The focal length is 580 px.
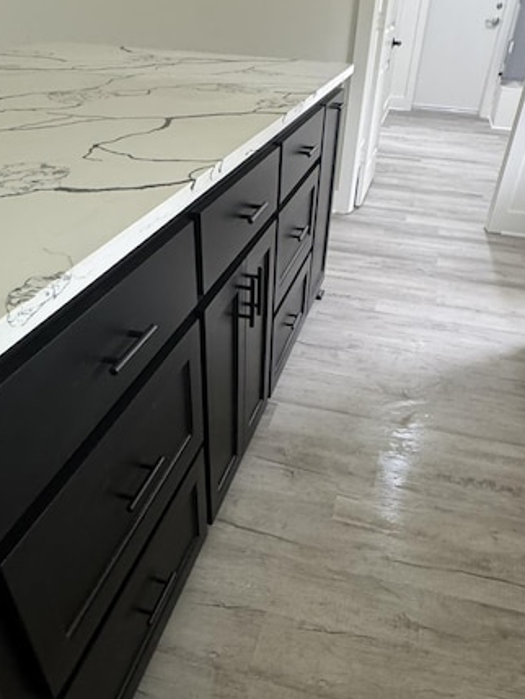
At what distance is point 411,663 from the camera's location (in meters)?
1.20

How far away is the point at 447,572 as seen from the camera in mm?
1411

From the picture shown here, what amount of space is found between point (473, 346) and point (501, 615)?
1299mm

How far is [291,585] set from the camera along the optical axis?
4.47ft

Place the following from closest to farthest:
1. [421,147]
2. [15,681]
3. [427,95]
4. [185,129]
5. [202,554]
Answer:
[15,681], [185,129], [202,554], [421,147], [427,95]

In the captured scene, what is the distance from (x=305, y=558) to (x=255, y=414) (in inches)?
17.3

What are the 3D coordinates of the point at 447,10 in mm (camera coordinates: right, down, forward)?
(1891, -3368, 6442)

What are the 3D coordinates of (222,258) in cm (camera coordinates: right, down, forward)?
(-8, -16, 115)

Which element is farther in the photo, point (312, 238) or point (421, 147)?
point (421, 147)

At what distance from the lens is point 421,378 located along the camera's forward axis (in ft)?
7.14

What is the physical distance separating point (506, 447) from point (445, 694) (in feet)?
3.00

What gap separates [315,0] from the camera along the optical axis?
3091 mm

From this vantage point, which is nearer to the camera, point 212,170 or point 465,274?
point 212,170

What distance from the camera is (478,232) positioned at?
351 centimetres

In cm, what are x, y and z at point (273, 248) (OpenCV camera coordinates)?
(3, -25, 156)

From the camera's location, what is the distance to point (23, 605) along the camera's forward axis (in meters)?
0.61

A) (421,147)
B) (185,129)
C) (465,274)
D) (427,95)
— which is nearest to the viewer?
(185,129)

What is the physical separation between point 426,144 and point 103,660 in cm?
535

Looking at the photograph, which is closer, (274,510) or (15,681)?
(15,681)

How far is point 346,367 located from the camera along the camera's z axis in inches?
87.7

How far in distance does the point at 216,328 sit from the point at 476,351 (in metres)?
1.54

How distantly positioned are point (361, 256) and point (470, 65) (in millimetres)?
4531

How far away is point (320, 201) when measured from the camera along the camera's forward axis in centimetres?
221
